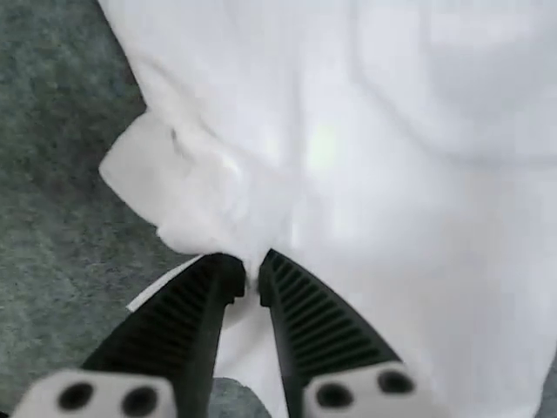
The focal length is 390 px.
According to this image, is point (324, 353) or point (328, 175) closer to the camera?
point (324, 353)

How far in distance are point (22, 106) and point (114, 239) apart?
0.195 feet

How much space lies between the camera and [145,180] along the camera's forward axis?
0.15 metres

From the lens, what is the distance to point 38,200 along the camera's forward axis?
0.16m

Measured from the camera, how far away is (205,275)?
4.51 inches

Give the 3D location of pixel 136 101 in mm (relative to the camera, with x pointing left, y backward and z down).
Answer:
(46, -134, -34)

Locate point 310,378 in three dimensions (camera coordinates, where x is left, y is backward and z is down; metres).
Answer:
(-0.008, -0.081, 0.036)

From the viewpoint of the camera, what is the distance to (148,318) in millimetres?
96

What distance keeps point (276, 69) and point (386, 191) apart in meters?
0.06

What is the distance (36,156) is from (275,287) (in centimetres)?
10.4

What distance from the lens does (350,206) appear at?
15.1 centimetres

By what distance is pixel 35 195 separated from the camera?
6.13 inches

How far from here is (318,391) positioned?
0.245 feet

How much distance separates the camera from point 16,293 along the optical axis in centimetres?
18.3

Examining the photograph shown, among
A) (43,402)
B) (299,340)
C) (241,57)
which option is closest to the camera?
(43,402)

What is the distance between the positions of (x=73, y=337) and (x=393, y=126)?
17.7cm

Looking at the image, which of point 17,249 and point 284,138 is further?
point 17,249

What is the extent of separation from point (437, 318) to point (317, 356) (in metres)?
0.10

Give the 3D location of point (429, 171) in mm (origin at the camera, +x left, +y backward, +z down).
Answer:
(-58, -147, -12)

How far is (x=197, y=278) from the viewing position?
0.11 m

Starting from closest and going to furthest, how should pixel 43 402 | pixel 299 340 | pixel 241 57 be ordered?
pixel 43 402, pixel 299 340, pixel 241 57

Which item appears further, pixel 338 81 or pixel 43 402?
pixel 338 81

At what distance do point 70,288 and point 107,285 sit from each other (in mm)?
18
